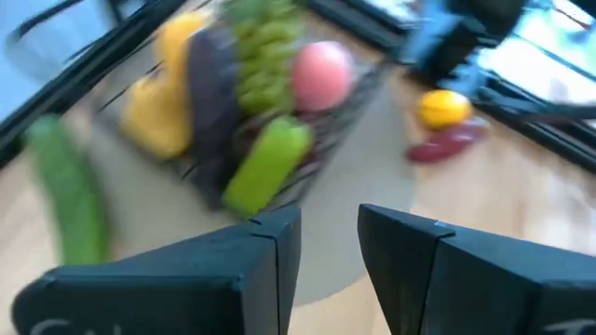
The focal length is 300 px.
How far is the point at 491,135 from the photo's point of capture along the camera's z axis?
18.81 inches

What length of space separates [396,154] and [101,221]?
0.345m

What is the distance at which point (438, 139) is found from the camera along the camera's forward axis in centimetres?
39.8

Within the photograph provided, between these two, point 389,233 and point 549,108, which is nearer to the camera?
point 389,233

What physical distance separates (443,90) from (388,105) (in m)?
0.076

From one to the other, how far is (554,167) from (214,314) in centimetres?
61.6

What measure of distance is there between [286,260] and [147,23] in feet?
1.316

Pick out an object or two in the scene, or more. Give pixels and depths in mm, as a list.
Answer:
- cucumber (68, 196): 254 mm
- pink peach (323, 74): 338 mm

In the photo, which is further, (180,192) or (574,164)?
(574,164)

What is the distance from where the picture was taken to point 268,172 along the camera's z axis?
24.5 cm

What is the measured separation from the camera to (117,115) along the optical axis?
32.6 centimetres

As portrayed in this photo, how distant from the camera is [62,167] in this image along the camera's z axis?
10.31 inches

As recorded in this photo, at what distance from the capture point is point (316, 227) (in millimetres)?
337

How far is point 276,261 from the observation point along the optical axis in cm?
6.3

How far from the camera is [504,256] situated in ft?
0.168

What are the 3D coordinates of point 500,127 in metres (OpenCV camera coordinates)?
(0.326, -0.072, 0.486)

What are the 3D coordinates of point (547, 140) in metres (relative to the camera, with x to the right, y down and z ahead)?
(0.391, -0.048, 0.473)

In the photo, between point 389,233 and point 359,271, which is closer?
point 389,233
